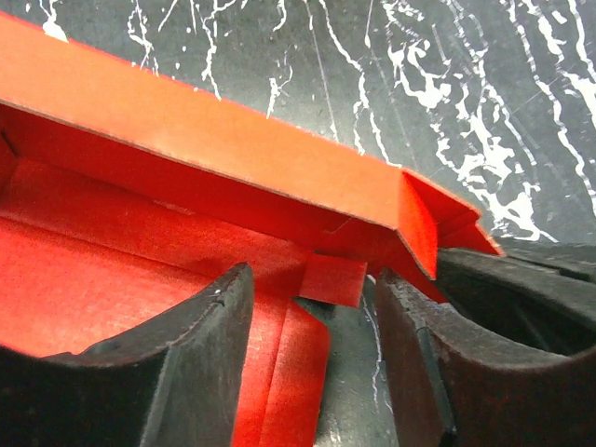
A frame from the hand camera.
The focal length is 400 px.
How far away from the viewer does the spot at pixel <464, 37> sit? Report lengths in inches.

Approximately 9.8 inches

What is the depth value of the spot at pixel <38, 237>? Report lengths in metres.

Approximately 0.155 metres

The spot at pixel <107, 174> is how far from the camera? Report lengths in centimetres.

Approximately 14.7 centimetres

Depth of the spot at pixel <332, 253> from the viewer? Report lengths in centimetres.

Approximately 17.4 centimetres

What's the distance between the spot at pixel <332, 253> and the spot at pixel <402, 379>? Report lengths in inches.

Approximately 3.1 inches

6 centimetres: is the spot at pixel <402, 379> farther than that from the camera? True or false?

True

